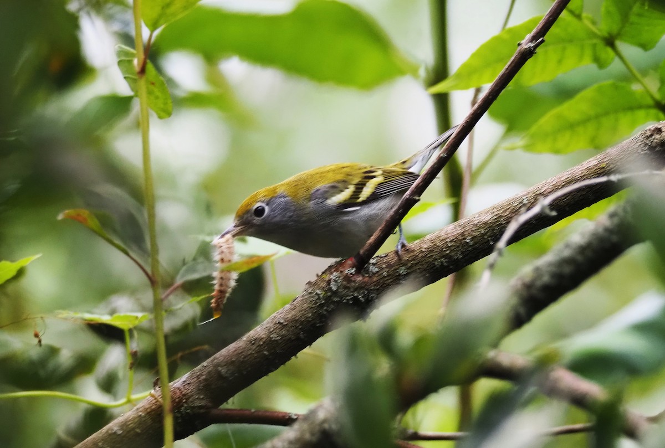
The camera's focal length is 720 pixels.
Does the green leaf at [541, 66] lie beyond 0.5 m of the camera?
Answer:
no
Are the camera and the bare branch at [561, 387] separated by more than 0.8 m?
Answer:
no
Report the depth value at pixel [626, 118].
Answer:
0.373 m
Now find how far the bare branch at [561, 387] is from the green leaf at [541, 66].
Answer:
0.157 m
Tell me how far into the scene pixel [87, 123] sits, measured from the camera.
Answer:
0.371 m
What distance is pixel [599, 371] from the camera at?
Answer:
0.375 m
Estimate how far from the lens pixel [586, 355] is.
Answer:
0.383 m
